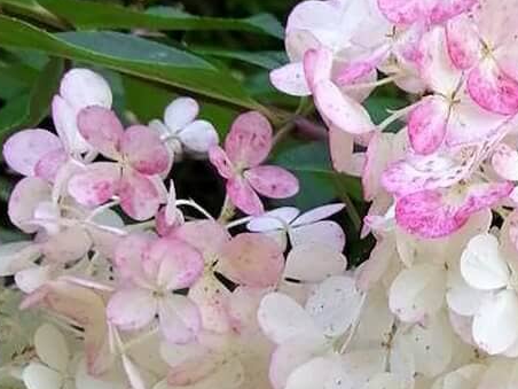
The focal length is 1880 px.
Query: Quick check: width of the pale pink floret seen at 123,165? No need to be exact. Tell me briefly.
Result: Maybe 29 millimeters.
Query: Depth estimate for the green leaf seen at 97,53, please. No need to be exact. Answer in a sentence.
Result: I'd say 543 millimeters.
